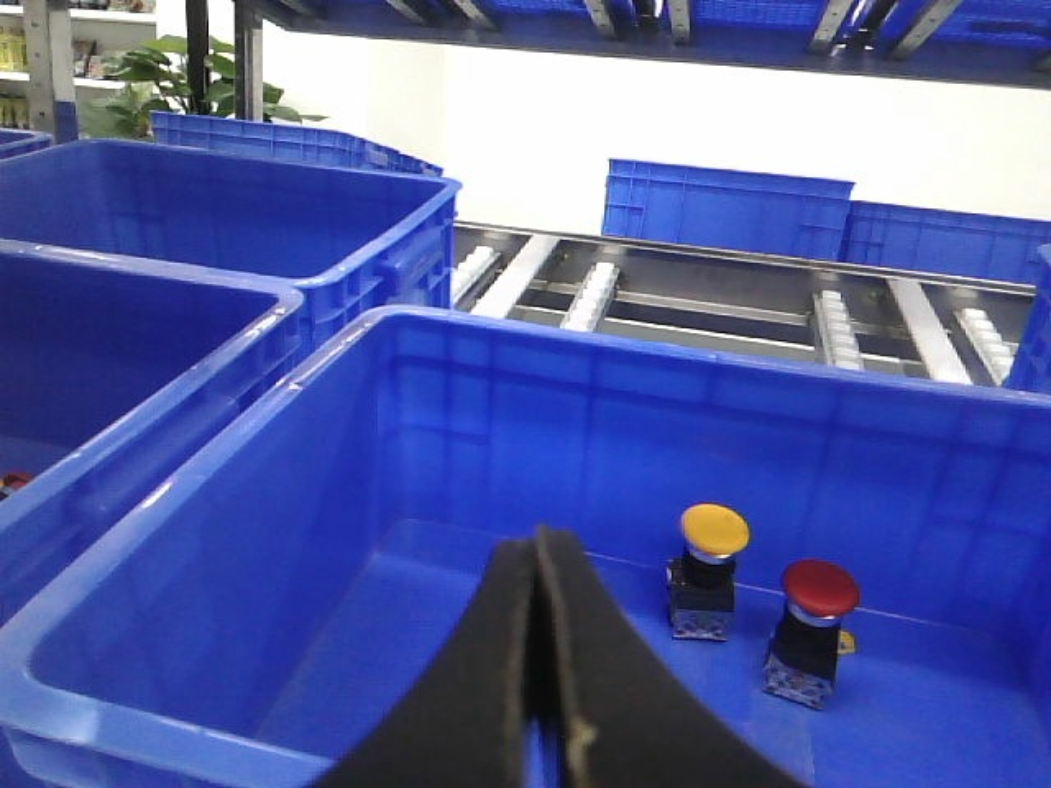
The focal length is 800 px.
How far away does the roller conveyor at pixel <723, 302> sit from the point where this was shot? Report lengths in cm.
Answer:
98.0 cm
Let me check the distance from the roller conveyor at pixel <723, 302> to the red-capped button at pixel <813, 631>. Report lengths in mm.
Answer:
632 mm
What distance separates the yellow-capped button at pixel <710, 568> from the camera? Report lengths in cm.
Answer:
42.8 cm
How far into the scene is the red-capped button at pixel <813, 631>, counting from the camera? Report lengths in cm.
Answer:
39.3 cm
